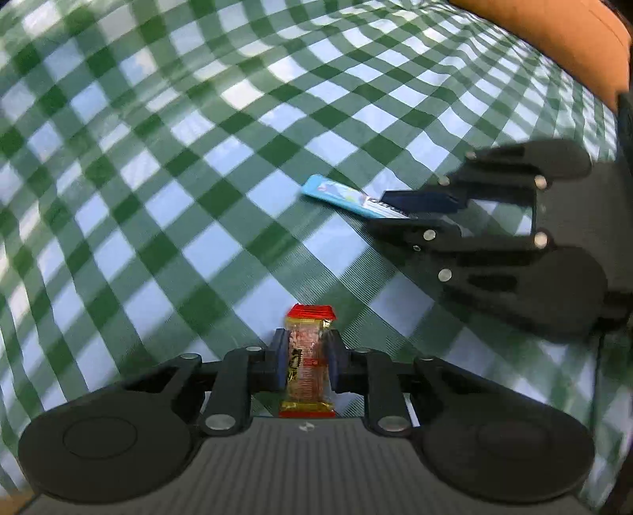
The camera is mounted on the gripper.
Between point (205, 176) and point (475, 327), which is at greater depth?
Point (205, 176)
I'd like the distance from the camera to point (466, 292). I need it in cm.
12.7 centimeters
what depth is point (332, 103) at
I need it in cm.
23.4 centimeters
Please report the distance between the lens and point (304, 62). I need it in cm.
26.6 centimeters
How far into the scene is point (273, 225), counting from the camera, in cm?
18.6 centimeters
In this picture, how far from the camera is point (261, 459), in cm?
4.8 centimeters
